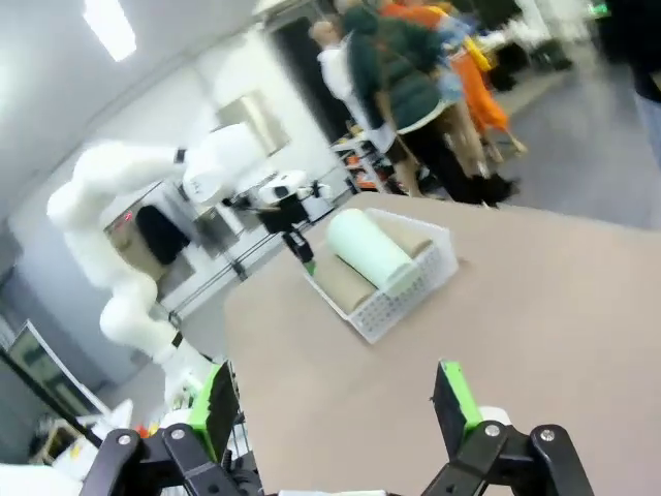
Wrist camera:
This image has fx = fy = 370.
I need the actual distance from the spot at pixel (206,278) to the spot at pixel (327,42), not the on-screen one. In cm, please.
Approx. 296.6 cm.
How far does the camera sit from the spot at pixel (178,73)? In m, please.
Approx. 3.736 m.
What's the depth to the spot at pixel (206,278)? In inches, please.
Approx. 165.0 in.
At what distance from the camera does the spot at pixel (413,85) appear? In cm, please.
Approx. 190.5 cm.
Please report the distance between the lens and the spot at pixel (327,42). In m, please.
Approx. 2.163 m.
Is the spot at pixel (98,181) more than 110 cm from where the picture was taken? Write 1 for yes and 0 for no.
0
